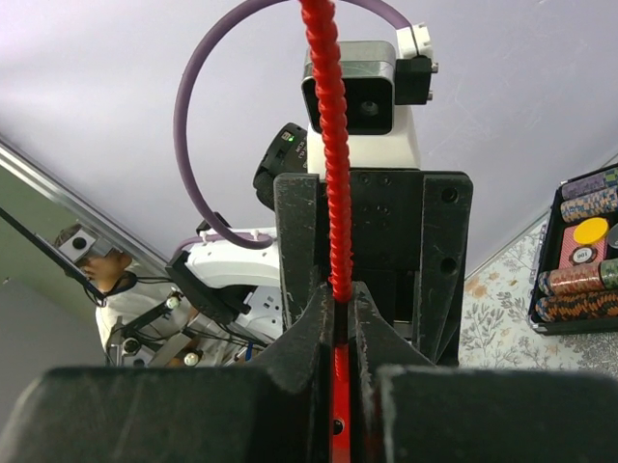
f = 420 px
From the viewpoint of this photo, the point at column 458, row 235 is 18.5 centimeters away.
From the lens, the point at column 172, row 149 is about 78.7 centimeters away.
Of the point at column 296, row 134 and the point at column 42, row 136, nearest the camera position is the point at column 296, row 134.
Of the point at column 613, row 300 and the point at column 587, row 97, the one with the larger depth is the point at column 587, row 97.
The image puts the point at column 227, row 44 at a depth of 70.7 centimeters.
